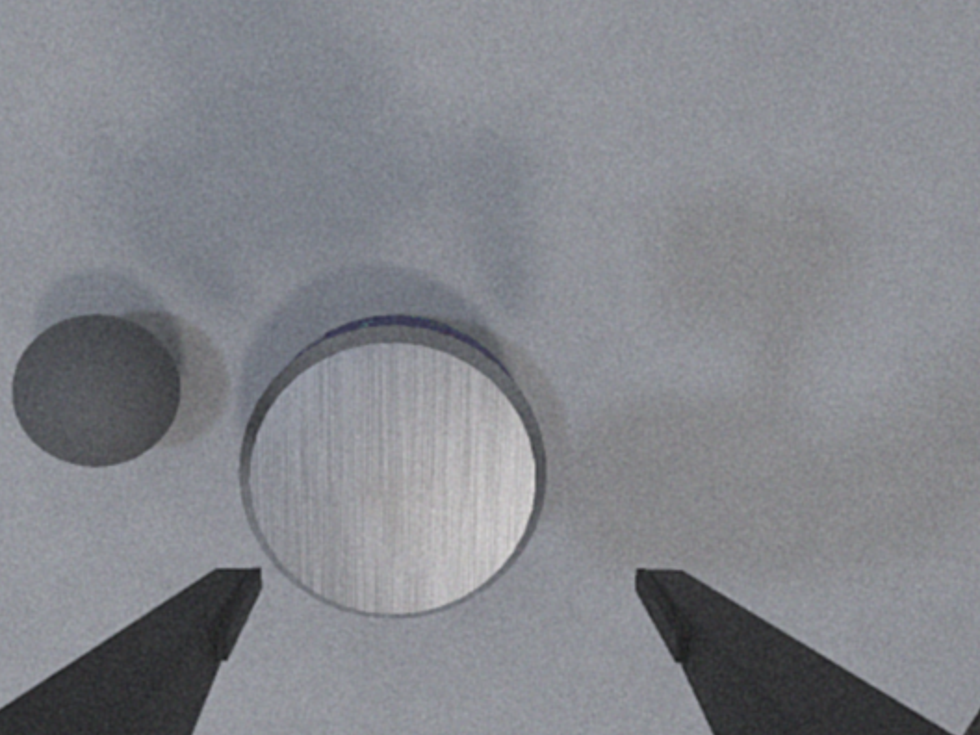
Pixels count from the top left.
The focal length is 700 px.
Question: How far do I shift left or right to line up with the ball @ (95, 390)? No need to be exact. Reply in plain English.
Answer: From here, 9 centimetres to the left.

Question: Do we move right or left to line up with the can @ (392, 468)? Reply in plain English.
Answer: My answer: left.

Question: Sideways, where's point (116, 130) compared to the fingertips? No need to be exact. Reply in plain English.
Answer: It's 10 centimetres to the left.

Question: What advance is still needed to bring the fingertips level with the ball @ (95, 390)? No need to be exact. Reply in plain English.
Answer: Roughly 5 centimetres ahead of the tips.

